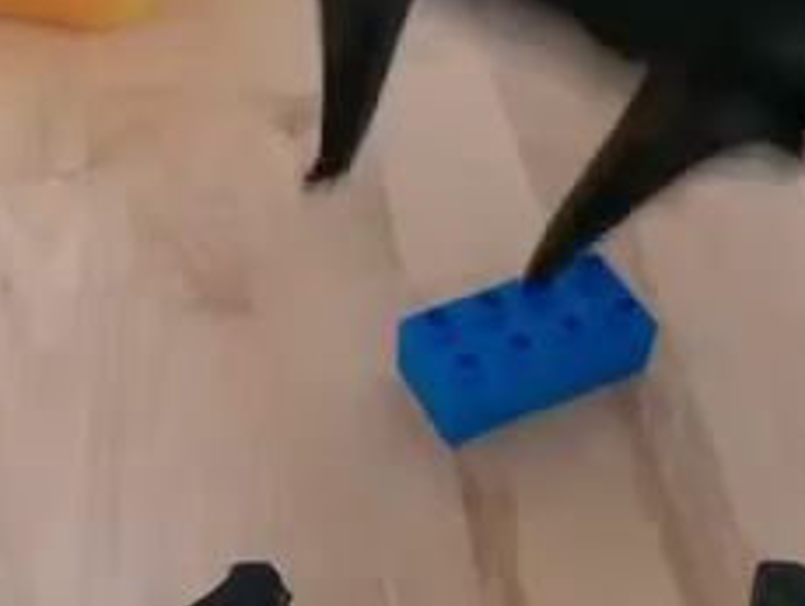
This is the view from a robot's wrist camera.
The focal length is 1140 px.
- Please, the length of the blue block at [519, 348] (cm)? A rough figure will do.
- Looks like 6 cm.
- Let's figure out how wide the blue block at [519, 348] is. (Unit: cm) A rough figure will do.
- It's about 3 cm across.
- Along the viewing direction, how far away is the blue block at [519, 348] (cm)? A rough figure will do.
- 29 cm, roughly.
